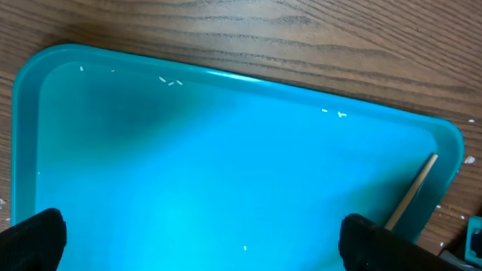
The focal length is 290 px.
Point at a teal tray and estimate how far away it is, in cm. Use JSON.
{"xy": [204, 166], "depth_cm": 27.1}
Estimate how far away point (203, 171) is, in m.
0.272
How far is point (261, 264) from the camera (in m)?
0.321
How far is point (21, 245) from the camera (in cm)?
7.3
